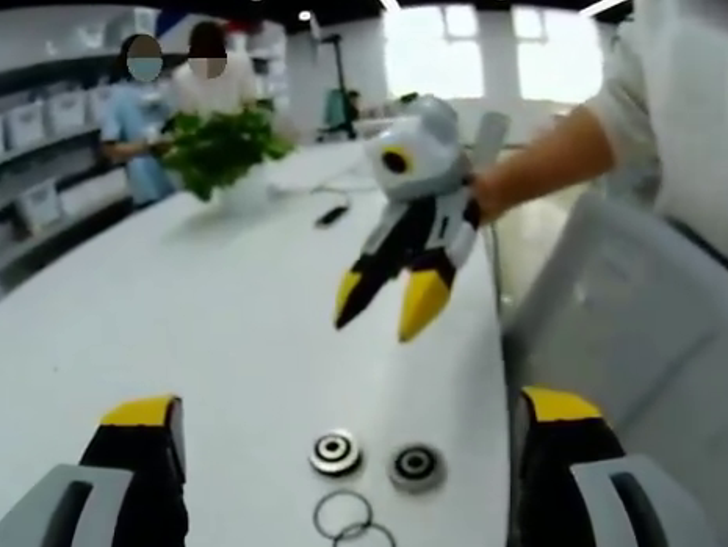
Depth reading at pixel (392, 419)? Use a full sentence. The depth of pixel (392, 419) is 0.284 meters.
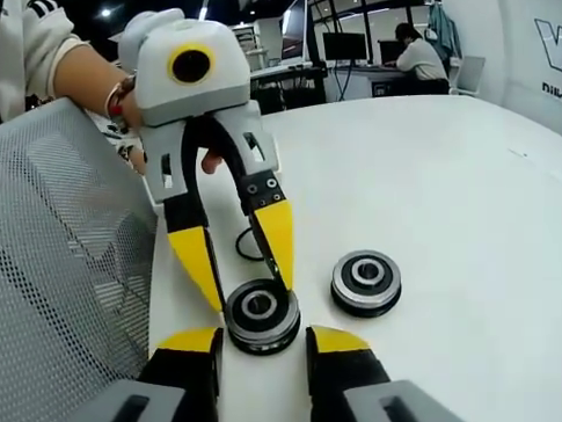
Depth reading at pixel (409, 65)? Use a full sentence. The depth of pixel (409, 65) is 1.595 meters.
